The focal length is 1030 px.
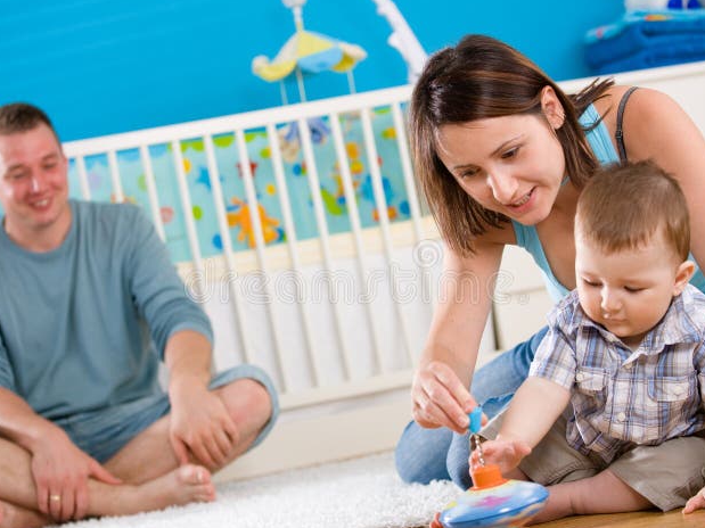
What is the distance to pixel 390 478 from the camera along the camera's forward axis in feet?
5.45

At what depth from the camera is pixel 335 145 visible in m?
2.24

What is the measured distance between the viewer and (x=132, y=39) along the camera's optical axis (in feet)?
8.99

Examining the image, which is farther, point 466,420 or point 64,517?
point 64,517

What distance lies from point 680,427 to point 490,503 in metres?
0.32

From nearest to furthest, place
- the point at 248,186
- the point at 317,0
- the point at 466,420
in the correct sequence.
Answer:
the point at 466,420 → the point at 248,186 → the point at 317,0

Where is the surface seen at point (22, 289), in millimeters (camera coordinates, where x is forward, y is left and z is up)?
(2055, 656, -51)

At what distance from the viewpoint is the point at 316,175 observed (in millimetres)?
2201

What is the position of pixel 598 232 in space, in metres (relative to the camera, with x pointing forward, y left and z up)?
(1.02, -0.24, 0.03)

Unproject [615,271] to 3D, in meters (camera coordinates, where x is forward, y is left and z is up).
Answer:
(1.03, -0.26, -0.01)

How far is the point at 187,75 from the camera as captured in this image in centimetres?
274

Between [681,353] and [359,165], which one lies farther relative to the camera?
[359,165]

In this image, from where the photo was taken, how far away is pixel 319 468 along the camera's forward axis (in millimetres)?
2064

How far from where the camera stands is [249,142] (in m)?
2.27

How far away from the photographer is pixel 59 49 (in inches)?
107

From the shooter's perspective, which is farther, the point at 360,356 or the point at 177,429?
the point at 360,356

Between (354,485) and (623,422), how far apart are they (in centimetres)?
63

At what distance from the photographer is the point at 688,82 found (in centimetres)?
232

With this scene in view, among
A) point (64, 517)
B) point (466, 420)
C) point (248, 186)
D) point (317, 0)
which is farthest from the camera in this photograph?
point (317, 0)

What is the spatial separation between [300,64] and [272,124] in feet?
1.25

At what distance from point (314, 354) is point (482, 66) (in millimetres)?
1198

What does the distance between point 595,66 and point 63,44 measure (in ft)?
4.61

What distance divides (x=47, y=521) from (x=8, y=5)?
1.50 m
